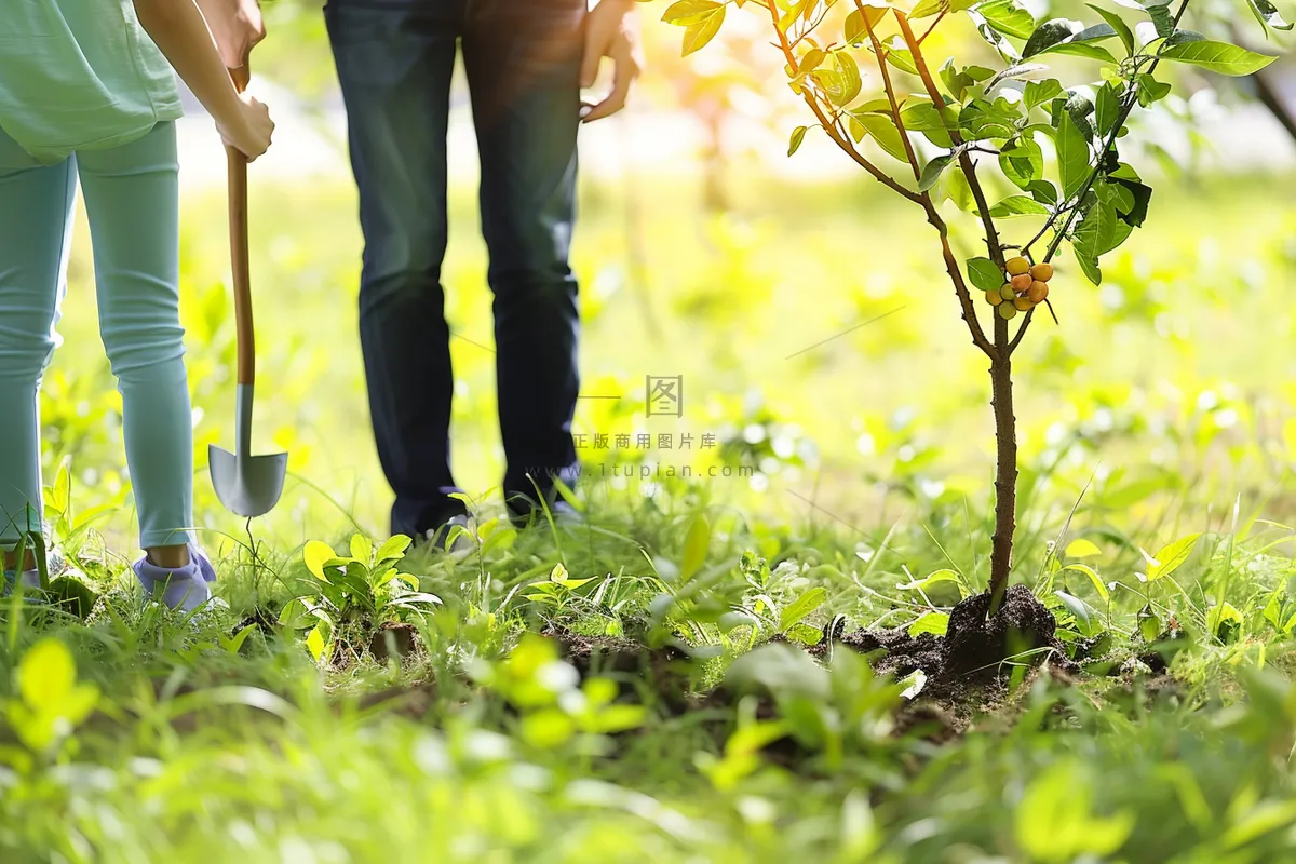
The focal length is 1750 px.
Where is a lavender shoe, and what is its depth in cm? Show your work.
Pixel: (179, 580)
Edge pixels: (138, 579), (214, 580)
Span in the image = sqrt((214 - 138)^2 + (580 - 579)^2) = 76 px
Physical span ≈ 14.2 cm
Distance from the camera = focal length * physical span / span in the image = 1750 * 14.2 / 76 = 327.0 cm
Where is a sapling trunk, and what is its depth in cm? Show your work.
Pixel: (1003, 467)
Edge pixels: (996, 611), (1003, 322)
Span in the image = sqrt((1003 - 996)^2 + (611 - 322)^2) = 289 px
Physical span ≈ 50.3 cm
Distance from the camera = focal length * physical span / span in the image = 1750 * 50.3 / 289 = 304.6 cm
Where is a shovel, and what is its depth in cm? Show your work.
Pixel: (239, 466)
Edge pixels: (234, 69), (246, 515)
Span in the image = sqrt((246 - 234)^2 + (515 - 69)^2) = 446 px
Physical span ≈ 91.9 cm
Distance from the camera = focal length * physical span / span in the image = 1750 * 91.9 / 446 = 360.6 cm
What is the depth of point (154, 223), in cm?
327.7
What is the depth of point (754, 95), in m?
4.507
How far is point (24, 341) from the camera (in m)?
3.259
